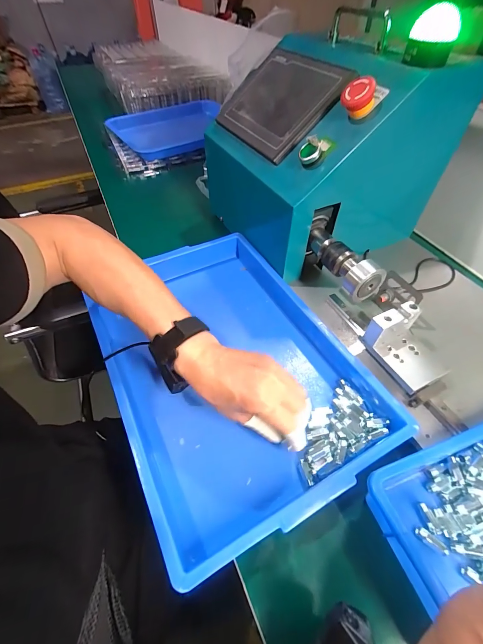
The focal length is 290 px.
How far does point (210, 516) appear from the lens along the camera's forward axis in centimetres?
30.4

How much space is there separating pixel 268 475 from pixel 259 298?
0.28 meters

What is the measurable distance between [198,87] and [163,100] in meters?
0.14

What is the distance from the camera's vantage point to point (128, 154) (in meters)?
0.85

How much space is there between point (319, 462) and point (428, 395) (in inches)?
6.08

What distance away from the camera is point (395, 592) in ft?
0.88

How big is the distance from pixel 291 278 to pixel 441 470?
32.6cm

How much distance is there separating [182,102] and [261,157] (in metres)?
0.81

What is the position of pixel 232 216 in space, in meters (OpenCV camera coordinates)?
(-0.029, -0.326, 0.917)

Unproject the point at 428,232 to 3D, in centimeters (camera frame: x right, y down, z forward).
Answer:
(36.3, -17.2, 57.8)

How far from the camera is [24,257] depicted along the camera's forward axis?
0.29 meters

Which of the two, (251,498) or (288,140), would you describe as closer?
(251,498)

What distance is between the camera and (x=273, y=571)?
282 millimetres

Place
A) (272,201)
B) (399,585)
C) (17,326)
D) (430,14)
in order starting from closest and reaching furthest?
(399,585), (430,14), (17,326), (272,201)

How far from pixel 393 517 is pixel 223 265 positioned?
17.42 inches

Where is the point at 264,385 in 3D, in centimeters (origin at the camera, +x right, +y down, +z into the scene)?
(2.3, 6.3, 28.7)

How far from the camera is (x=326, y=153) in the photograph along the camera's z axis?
15.07 inches

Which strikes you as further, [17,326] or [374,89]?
[17,326]

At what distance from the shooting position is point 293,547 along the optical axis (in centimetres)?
29.5

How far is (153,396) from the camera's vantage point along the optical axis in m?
0.38

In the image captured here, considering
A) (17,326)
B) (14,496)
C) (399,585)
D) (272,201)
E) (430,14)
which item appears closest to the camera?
(14,496)

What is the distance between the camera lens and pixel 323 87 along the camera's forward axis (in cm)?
41.5

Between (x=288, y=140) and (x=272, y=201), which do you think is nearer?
(x=288, y=140)
